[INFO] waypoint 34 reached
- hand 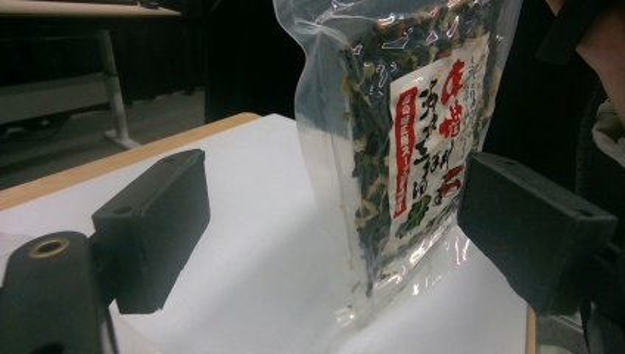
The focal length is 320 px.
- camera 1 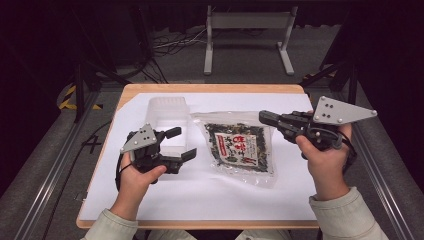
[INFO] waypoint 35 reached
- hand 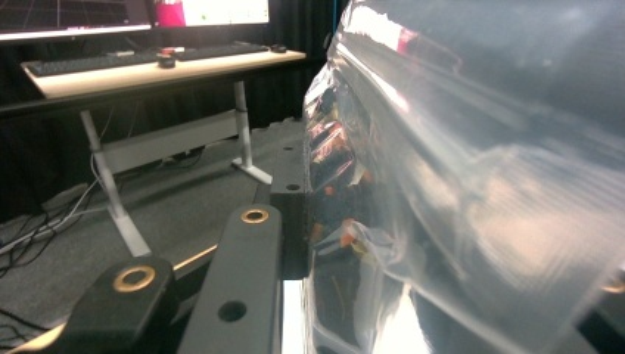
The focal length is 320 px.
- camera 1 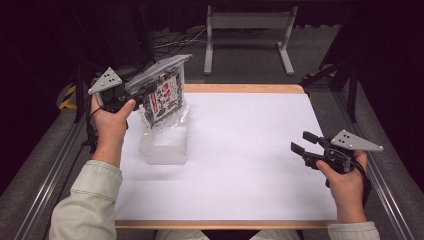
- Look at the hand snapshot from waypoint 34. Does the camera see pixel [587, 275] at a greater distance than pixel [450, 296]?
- no
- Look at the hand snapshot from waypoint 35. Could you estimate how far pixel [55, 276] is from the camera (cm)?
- 128.2 cm
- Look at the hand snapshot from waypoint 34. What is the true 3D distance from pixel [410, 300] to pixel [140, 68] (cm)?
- 240.7 cm
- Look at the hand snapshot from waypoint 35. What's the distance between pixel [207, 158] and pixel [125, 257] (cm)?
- 94.3 cm
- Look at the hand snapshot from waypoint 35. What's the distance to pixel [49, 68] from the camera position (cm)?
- 111.7 cm
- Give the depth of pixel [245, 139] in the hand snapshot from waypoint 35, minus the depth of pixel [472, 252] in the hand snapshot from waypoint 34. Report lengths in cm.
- 152.6 cm
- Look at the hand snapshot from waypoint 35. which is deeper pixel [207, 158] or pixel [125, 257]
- pixel [207, 158]
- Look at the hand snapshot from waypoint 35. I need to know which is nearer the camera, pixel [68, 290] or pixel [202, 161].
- pixel [68, 290]
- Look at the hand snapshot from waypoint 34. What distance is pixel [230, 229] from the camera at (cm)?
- 36.7 cm
